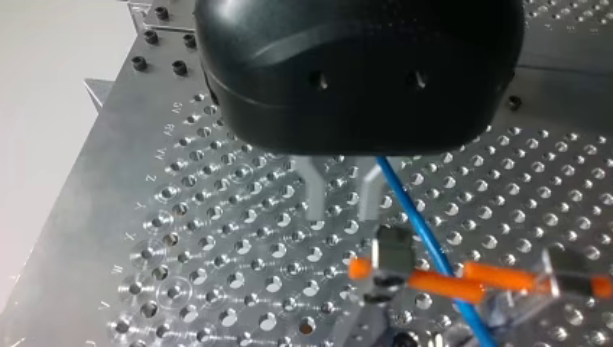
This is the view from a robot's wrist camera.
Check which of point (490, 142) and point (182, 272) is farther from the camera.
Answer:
point (490, 142)
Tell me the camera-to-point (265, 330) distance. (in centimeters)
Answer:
~22.2cm
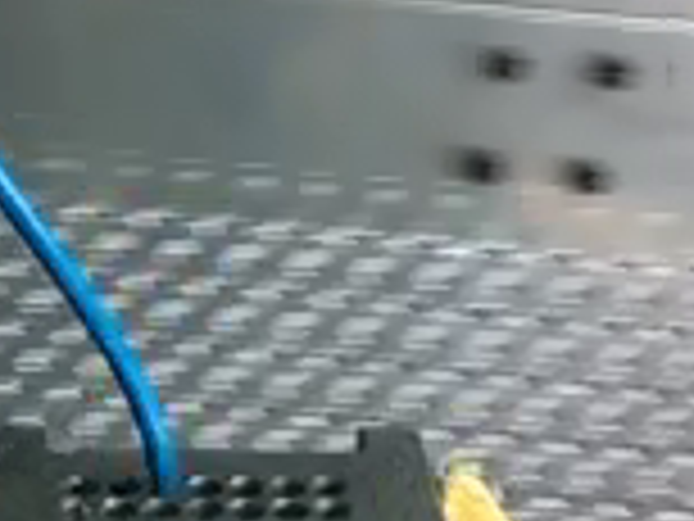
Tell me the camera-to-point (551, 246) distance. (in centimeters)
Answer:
~42.2cm
